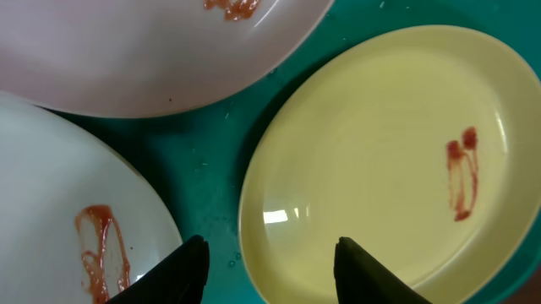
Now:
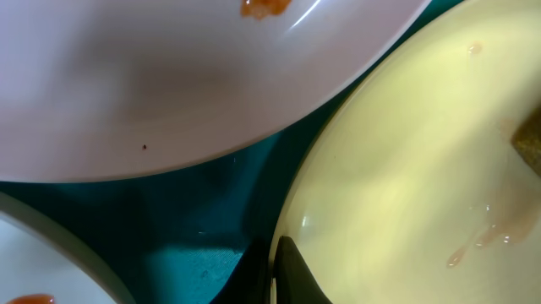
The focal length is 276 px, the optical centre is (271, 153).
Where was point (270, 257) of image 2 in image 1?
on the gripper
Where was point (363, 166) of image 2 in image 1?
[312, 117]
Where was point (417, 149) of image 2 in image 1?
[349, 104]
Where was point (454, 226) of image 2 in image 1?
[384, 162]
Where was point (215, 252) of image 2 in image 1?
[216, 180]
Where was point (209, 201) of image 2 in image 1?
[210, 142]
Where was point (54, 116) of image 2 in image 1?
[115, 83]
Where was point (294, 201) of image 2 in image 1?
[267, 141]
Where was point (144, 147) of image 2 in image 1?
[170, 100]
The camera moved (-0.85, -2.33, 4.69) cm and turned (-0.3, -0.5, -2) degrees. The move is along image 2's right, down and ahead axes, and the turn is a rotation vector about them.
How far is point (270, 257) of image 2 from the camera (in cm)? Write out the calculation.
Match in image 1: it moves with the camera, so can't triangulate
Depth: about 9.4 cm
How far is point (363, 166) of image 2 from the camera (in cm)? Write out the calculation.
Match in image 1: (312, 117)
Lens distortion: small
Corrected for the turn = (312, 117) rotated by (0.3, 0.5, 2) degrees = (316, 117)
Parallax in y = 117 - 166 = -49 px
Pixels from centre = 117 - 153 = -36 px
Depth = (focal length * move down - pixels from centre * move ahead) / parallax = (276 * (-2.33) - (-36) * 4.69) / (-49) = (-643.08 - (-168.84)) / (-49) = -474.24 / (-49) = 9.7 cm
